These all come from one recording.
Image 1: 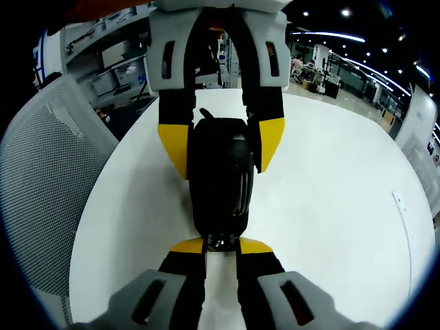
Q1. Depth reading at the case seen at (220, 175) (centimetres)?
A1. 9.2

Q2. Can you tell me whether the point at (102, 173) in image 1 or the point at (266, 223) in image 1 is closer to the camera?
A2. point at (266, 223) in image 1

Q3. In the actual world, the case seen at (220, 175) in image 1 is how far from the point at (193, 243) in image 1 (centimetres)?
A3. 5.1

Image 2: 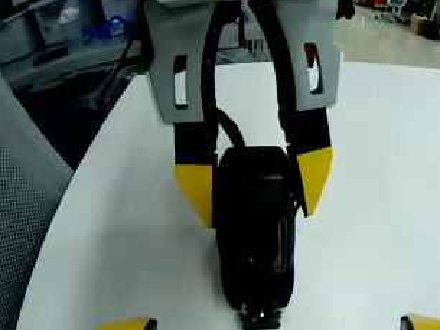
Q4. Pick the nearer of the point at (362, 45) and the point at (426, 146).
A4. point at (426, 146)

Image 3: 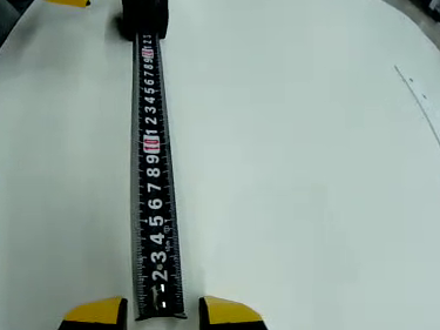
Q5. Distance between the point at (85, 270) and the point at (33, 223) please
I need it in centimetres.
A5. 5.0

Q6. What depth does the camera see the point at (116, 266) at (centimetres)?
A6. 12.6

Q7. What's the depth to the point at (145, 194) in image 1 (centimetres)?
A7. 15.9

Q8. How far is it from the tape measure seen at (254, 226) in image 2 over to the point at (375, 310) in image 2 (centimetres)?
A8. 10.7

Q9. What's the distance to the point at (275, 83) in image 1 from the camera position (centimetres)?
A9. 7.9

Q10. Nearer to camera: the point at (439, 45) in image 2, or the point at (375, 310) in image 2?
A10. point at (375, 310) in image 2

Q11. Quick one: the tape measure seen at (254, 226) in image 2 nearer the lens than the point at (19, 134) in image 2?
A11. Yes.

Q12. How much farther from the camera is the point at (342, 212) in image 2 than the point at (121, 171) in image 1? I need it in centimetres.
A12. 5.6

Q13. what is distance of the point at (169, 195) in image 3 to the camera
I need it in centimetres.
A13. 13.9

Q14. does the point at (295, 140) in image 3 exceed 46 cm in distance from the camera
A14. No.

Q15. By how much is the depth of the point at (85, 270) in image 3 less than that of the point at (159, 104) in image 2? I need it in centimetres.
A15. 3.0

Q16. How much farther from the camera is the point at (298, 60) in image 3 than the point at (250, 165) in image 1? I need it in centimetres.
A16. 15.2

